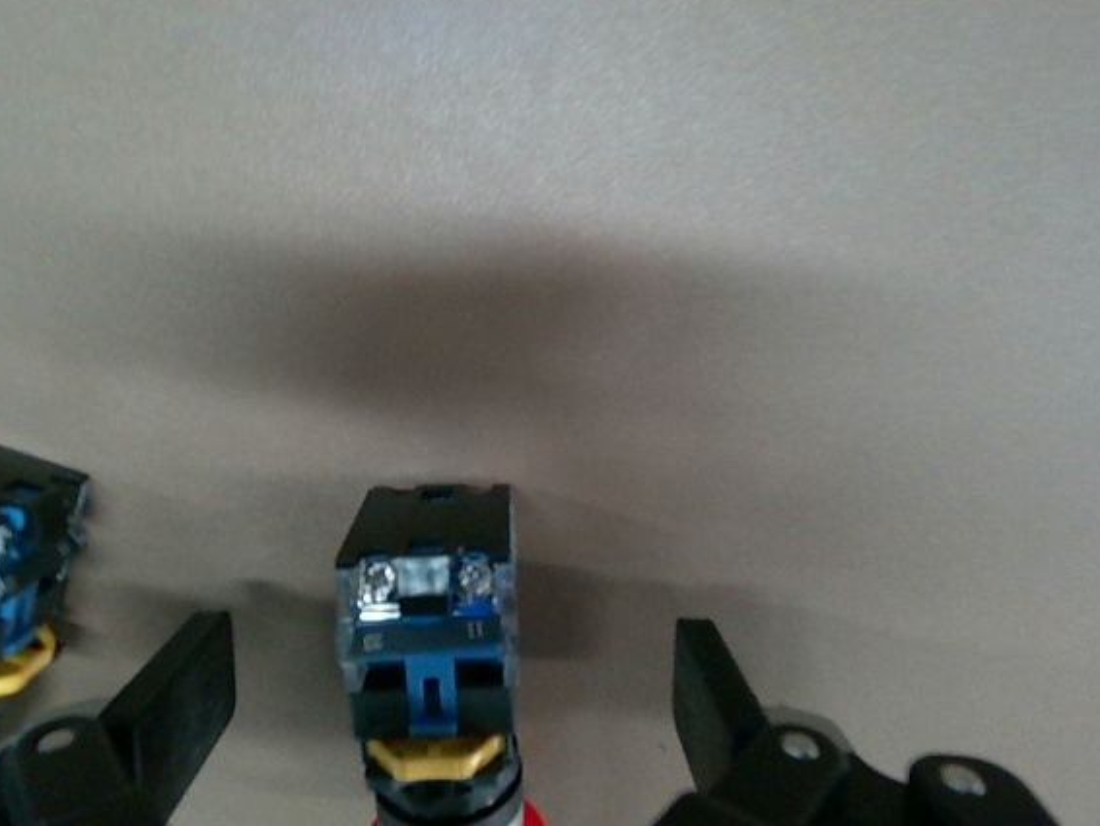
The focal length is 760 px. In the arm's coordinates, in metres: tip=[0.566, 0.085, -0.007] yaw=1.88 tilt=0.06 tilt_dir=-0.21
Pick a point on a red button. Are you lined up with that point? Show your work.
Red button: at (430, 617)
Going straight down, the gripper lands at: (460, 636)
Error right in the image ≈ -0.001 m
Error up in the image ≈ 0.023 m
Image right, in the arm's axes = (cos(yaw), sin(yaw)) = (cos(1.88), sin(1.88)) = (-0.304, 0.953)
Image up, in the arm's axes = (-sin(yaw), cos(yaw)) = (-0.953, -0.304)
Move = error right * image right + error up * image up = -0.001 * (-0.304, 0.953) + 0.023 * (-0.953, -0.304) = (-0.022, -0.008) m
Goal = tip + move = (0.566, 0.085) + (-0.022, -0.008) = (0.544, 0.077) m
Distance to move = sqrt((-0.022)^2 + (-0.008)^2) = 0.023 m
Lined up (within 0.02 m)? 0.023 >= 0.02, so no
